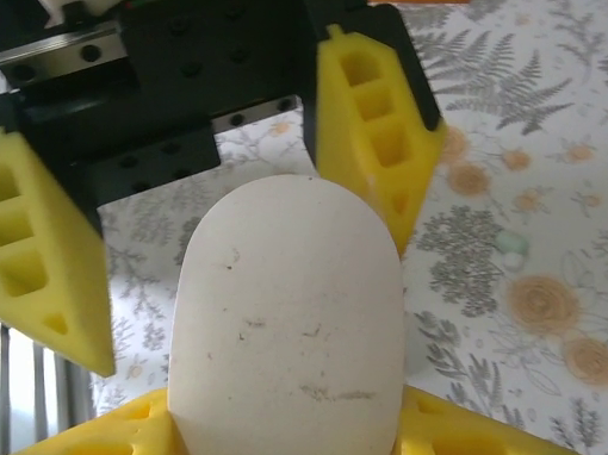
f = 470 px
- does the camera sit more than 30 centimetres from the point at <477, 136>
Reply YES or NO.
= YES
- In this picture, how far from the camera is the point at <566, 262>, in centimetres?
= 31.5
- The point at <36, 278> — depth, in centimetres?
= 11.3
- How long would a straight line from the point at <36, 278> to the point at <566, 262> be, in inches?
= 12.4
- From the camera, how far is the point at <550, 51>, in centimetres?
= 41.3
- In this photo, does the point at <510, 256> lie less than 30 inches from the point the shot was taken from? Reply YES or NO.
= YES
